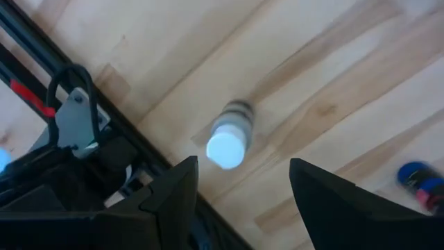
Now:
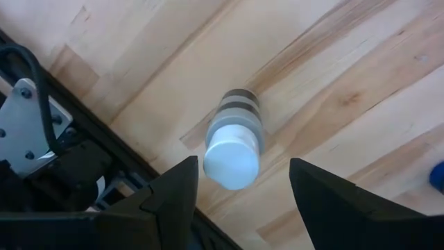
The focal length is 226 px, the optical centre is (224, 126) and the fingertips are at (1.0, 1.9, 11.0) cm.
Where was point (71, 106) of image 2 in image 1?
[109, 110]
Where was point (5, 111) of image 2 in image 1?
[61, 112]
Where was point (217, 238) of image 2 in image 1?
[219, 225]
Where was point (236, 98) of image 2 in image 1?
[236, 106]
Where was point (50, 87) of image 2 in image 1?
[96, 94]
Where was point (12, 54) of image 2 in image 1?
[70, 70]
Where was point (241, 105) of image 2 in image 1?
[237, 110]
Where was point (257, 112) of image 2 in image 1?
[250, 119]
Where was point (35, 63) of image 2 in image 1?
[89, 78]
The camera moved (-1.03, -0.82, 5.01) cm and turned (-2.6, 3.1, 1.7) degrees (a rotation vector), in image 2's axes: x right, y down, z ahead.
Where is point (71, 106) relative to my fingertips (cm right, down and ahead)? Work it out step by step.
Same point in image 1: (109, 110)
Lens distortion: small
Without the rotation = (109, 110) rotated by (2.6, -3.1, -1.7) degrees = (92, 103)
Parallax in x = 92 − 71 = 21 px
Pixels from centre = 92 − 224 = -132 px
Depth = (focal length × move right − pixels from centre × move ahead) ÷ parallax = (226 × (-1.03) − (-132) × 5.01) ÷ 21 = (-232.78 − (-661.32)) ÷ 21 = 428.54 ÷ 21 = 20.4 cm
Right of the camera = (x − centre x) × depth ÷ focal length = (71 − 224) × 20.4 ÷ 226 = -13.8 cm
Down from the camera = (y − centre y) × depth ÷ focal length = (106 − 126) × 20.4 ÷ 226 = -1.8 cm
Offset = (right, down, depth) − fingertips = (-13.8, -1.8, 20.4) − (1.0, 1.9, 11.0) = (-14.8, -3.7, 9.4) cm
Between the fingers? no
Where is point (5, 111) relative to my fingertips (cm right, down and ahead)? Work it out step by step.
Same point in image 1: (61, 112)
Lens distortion: small
Without the rotation = (61, 112) rotated by (2.6, -3.1, -1.7) degrees = (40, 106)
Parallax in x = 40 − 5 = 35 px
Pixels from centre = 40 − 224 = -184 px
Depth = (focal length × move right − pixels from centre × move ahead) ÷ parallax = (226 × (-1.03) − (-184) × 5.01) ÷ 35 = (-232.78 − (-921.84)) ÷ 35 = 689.06 ÷ 35 = 19.7 cm
Right of the camera ≈ -19.4 cm
Down from the camera ≈ -1.4 cm
Offset = (right, down, depth) − fingertips = (-19.4, -1.4, 19.7) − (1.0, 1.9, 11.0) = (-20.4, -3.3, 8.7) cm
Between the fingers? no
